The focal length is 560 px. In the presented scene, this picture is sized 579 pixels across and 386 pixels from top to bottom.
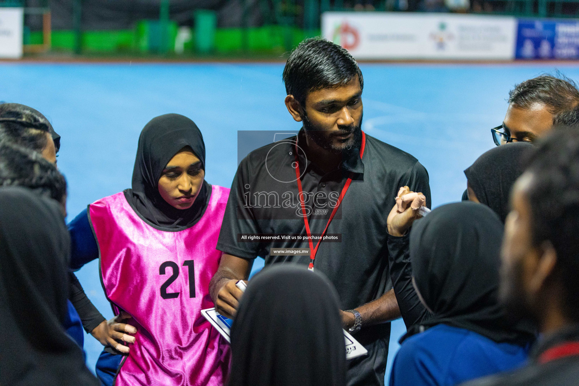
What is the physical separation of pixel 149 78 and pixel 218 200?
1148cm

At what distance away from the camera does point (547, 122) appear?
2689 millimetres

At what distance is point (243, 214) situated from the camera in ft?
8.09

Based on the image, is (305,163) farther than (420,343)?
Yes

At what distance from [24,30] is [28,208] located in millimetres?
16263

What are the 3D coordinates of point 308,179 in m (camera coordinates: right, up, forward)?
(0.09, 0.06, 2.51)

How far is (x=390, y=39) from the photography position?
1656 centimetres

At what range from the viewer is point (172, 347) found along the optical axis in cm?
251

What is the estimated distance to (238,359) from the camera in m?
1.42

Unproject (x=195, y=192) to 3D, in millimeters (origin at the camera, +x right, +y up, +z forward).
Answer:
(-445, 1, 2668)

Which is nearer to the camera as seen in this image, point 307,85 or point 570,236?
point 570,236

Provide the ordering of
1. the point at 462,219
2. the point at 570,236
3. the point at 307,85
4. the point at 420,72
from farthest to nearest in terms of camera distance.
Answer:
the point at 420,72
the point at 307,85
the point at 462,219
the point at 570,236

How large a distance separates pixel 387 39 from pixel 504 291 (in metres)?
16.2

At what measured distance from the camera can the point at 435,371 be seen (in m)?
1.59

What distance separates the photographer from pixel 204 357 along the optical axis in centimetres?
254

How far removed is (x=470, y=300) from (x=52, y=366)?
3.87 ft

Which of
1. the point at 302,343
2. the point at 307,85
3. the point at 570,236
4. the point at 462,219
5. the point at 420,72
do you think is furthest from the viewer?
the point at 420,72

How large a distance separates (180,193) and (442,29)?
15714mm

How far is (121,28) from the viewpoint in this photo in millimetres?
17359

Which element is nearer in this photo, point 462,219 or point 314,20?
point 462,219

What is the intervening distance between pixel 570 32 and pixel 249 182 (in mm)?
18427

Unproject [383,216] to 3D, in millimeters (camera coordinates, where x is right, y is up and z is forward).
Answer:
(405, -100, 2414)

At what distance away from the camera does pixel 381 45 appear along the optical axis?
16516 millimetres
